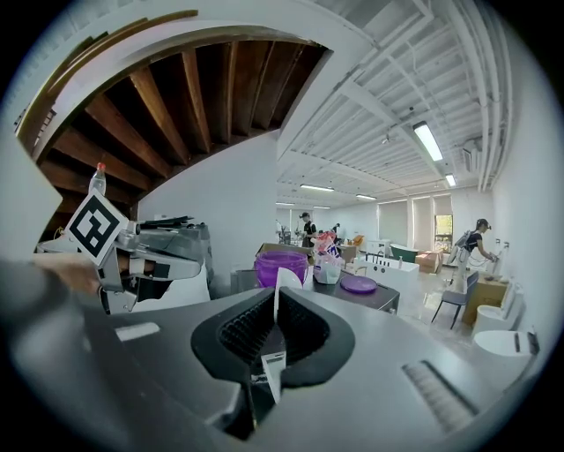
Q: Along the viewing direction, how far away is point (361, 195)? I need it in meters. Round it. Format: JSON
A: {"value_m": 4.2}
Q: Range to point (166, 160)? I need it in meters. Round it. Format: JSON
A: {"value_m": 1.1}
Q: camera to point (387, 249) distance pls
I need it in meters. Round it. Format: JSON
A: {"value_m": 4.3}
